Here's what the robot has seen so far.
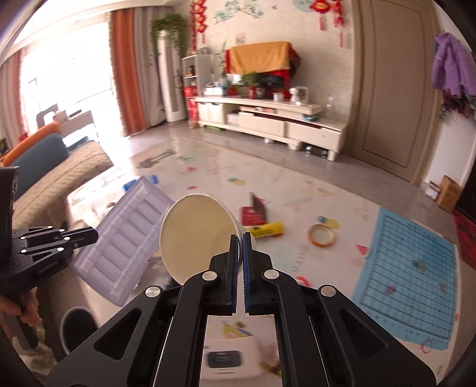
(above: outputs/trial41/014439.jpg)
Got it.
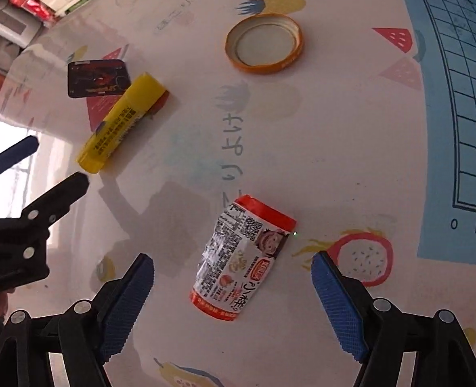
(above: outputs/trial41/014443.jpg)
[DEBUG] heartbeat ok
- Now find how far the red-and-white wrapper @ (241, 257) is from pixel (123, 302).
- Going straight from pixel (123, 302) to the red-and-white wrapper @ (241, 257) covers 7 cm.
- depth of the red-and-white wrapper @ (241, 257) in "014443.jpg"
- The distance from the camera to the red-and-white wrapper @ (241, 257) in "014443.jpg" is 13 cm.
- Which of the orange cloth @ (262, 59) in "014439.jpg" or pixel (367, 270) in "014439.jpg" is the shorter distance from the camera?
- Depth-wise, of the orange cloth @ (262, 59) in "014439.jpg" and pixel (367, 270) in "014439.jpg", the nearer is pixel (367, 270) in "014439.jpg".
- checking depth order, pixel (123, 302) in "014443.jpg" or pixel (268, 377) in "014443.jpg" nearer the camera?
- Of pixel (123, 302) in "014443.jpg" and pixel (268, 377) in "014443.jpg", the camera is closer to pixel (123, 302) in "014443.jpg".
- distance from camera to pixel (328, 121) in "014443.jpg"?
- The camera sees pixel (328, 121) in "014443.jpg" at a depth of 14 cm.
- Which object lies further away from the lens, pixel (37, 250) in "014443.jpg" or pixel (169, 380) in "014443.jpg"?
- Between pixel (37, 250) in "014443.jpg" and pixel (169, 380) in "014443.jpg", the one lying at greater depth is pixel (169, 380) in "014443.jpg".
